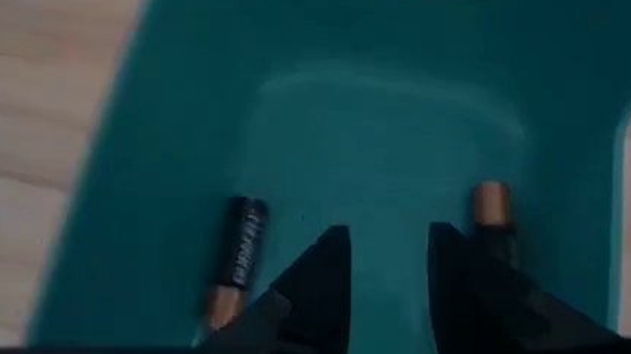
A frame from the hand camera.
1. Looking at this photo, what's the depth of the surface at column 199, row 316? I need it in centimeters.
~18 cm.
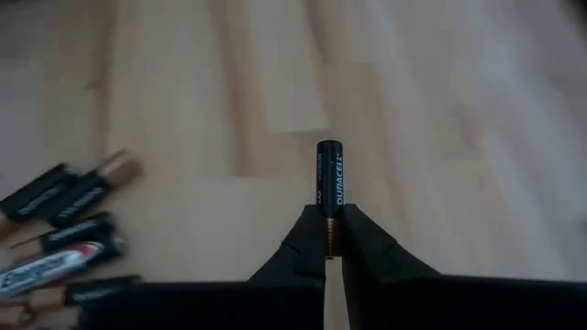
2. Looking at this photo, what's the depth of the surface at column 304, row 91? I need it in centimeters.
~20 cm.
